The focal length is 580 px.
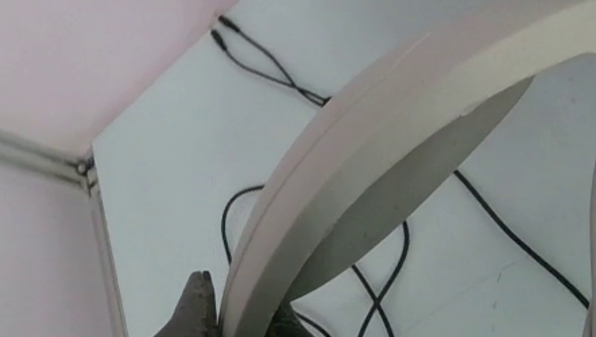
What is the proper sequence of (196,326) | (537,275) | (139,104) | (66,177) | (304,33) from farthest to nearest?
(66,177), (139,104), (304,33), (537,275), (196,326)

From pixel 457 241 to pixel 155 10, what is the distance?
1.309 feet

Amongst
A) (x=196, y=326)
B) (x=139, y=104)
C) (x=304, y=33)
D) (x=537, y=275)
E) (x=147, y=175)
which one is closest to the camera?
(x=196, y=326)

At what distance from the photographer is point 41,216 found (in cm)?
69.2

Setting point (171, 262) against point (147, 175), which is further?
point (147, 175)

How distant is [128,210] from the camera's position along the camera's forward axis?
65.2 centimetres

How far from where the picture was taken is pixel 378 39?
51.8 centimetres

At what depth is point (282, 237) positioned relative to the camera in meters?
0.093

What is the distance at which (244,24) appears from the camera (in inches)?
24.64

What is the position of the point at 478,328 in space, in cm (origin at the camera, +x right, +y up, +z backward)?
(12.2, -10.9, -39.8)

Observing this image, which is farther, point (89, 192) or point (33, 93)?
point (89, 192)

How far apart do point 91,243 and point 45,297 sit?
11.6 cm

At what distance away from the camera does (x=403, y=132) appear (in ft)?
0.295

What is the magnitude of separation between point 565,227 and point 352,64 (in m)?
0.228

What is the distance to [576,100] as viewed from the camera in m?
0.409

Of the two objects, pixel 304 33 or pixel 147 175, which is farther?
pixel 147 175

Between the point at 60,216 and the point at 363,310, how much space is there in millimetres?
447

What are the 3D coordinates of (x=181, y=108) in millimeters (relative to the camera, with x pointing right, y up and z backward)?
(-132, 66, -649)

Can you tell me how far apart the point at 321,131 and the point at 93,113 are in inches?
26.12

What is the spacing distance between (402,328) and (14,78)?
1.606ft

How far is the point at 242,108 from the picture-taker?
0.591 meters

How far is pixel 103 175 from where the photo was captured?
0.699 metres

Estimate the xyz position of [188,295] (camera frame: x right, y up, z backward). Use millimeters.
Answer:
(-24, -27, -121)
